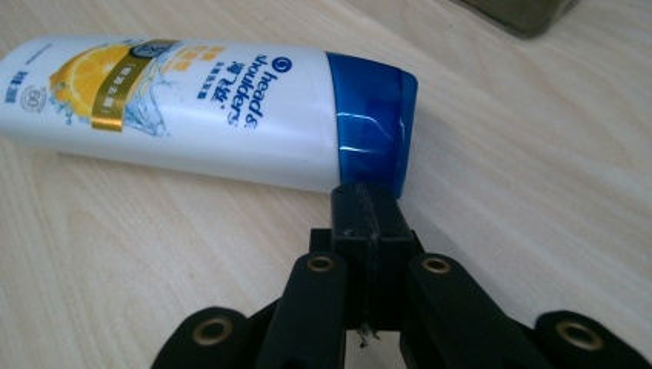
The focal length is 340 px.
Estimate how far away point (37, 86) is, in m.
0.127
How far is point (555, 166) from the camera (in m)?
0.123
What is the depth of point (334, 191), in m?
0.093
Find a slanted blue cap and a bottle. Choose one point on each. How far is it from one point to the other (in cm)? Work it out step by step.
Slanted blue cap: at (374, 86), depth ≈ 10.9 cm
Bottle: at (272, 114), depth ≈ 11.1 cm
Gap across the image ≈ 3.5 cm
Depth gap = 11.1 - 10.9 = 0.2 cm
Distance = √(gap across the image² + depth gap²) = √(3.5² + 0.2²) = 3.5 cm
